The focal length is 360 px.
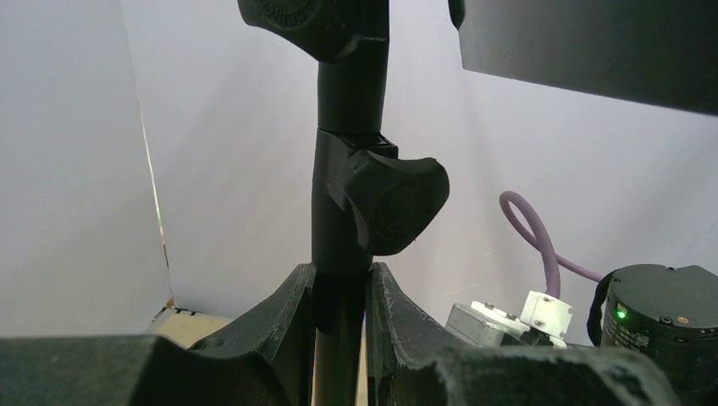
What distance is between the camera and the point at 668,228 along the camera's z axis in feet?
1.721

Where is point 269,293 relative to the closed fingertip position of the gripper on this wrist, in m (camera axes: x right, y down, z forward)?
(-0.169, 0.136, 0.529)

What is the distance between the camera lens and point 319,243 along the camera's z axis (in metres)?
0.118

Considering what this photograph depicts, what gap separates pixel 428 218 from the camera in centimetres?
10.0

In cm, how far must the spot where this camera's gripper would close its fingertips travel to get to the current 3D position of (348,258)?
3.4

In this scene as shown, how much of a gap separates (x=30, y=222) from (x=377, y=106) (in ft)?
1.680

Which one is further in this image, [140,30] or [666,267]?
[140,30]

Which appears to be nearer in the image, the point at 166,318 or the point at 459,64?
the point at 459,64

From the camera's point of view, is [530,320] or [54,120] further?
[54,120]

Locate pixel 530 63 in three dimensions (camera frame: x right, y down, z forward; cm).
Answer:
(4.2, -3.6, 9.1)

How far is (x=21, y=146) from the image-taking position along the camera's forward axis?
0.407 m

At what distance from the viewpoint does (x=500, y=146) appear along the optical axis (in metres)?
0.513

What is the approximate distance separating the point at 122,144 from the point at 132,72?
113 mm

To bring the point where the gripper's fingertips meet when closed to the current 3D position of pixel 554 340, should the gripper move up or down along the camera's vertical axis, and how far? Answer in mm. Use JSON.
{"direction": "down", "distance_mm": 45}

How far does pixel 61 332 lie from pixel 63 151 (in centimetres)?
23.6

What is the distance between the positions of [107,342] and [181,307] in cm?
78.9

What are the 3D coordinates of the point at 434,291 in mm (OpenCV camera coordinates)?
(120, 145, 620)

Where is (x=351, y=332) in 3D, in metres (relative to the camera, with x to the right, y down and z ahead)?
(-0.004, 0.043, 0.124)

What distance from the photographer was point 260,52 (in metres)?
0.514

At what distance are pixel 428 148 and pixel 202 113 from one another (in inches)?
13.88

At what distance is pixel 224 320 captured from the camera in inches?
25.07

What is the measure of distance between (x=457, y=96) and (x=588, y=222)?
27.3 cm

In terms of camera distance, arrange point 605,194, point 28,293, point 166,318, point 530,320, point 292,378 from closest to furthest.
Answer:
point 292,378 < point 530,320 < point 28,293 < point 605,194 < point 166,318

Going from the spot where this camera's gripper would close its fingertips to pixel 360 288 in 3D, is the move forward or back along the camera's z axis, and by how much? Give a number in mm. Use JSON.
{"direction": "back", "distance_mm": 27}

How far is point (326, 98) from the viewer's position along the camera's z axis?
0.101 metres

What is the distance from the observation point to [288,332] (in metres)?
0.081

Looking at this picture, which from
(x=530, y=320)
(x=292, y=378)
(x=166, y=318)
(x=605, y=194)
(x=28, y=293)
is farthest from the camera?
(x=166, y=318)
